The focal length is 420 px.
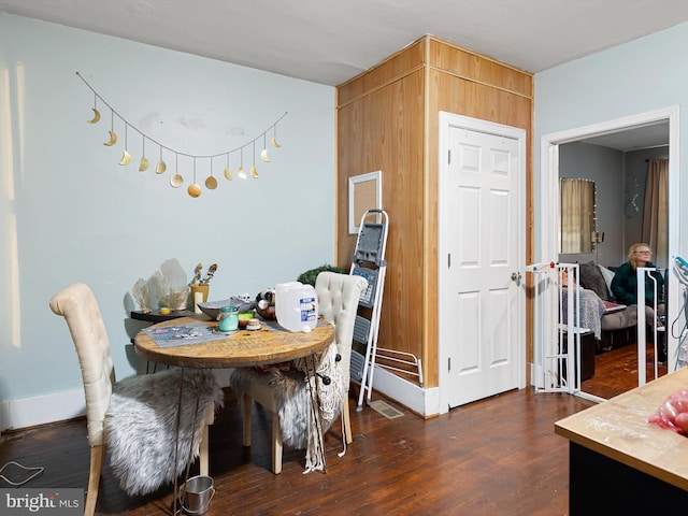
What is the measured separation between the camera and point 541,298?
335 cm

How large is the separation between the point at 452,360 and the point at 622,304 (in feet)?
10.3

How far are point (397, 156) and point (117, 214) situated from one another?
6.64ft

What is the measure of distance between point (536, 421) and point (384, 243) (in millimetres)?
1560

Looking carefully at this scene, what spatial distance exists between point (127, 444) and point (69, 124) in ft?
6.99

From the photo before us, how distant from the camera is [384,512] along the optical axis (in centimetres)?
183

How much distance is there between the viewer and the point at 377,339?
3.35 metres

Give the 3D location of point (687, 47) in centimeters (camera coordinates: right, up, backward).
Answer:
(207, 126, -251)

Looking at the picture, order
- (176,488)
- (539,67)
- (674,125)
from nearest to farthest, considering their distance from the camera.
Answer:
(176,488)
(674,125)
(539,67)

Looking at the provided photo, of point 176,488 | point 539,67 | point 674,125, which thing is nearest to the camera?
point 176,488

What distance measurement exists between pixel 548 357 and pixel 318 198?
229 cm

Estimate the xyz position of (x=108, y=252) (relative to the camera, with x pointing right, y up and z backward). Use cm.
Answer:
(-163, 4, -287)

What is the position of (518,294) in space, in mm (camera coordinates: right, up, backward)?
(1390, -287, -3318)

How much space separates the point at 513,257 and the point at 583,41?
1552 millimetres

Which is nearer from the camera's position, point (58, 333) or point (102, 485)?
point (102, 485)

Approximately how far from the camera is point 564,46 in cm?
288

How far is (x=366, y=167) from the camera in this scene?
340 cm

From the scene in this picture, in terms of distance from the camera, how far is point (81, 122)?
2.77 meters

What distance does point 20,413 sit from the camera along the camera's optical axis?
2.62 m

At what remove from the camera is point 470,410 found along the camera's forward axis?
2951mm

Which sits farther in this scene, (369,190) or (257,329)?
(369,190)

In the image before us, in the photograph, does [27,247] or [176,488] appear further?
[27,247]

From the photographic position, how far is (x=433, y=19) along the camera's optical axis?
2555 millimetres
